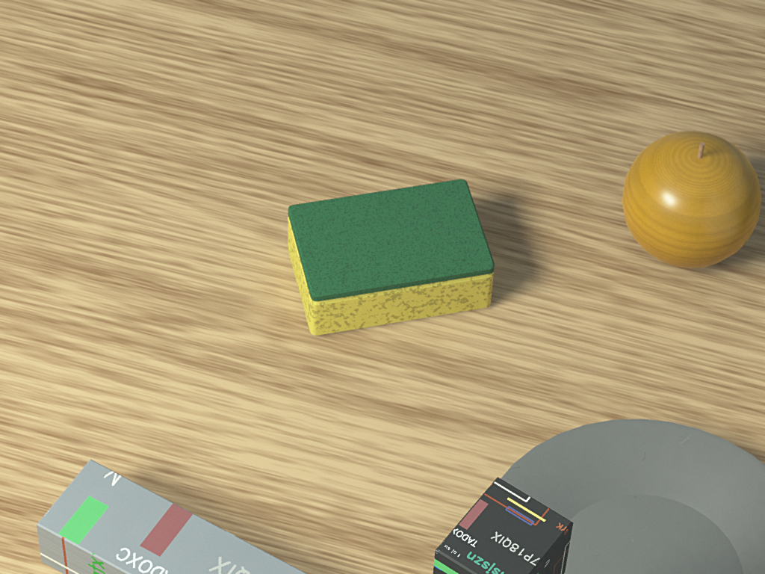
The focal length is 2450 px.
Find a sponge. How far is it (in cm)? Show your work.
Position in the image: (389, 256)
Edges: (293, 271), (485, 240)
Size in pixels = sqrt((485 - 293)**2 + (271 - 240)**2) = 194 px
Physical size ~ 10.4 cm
Distance from the camera = focal length * physical size / size in pixels = 2450 * 10.4 / 194 = 131.3 cm
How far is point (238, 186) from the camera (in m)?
1.37
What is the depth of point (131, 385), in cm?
128.1
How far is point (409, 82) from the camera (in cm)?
142.4
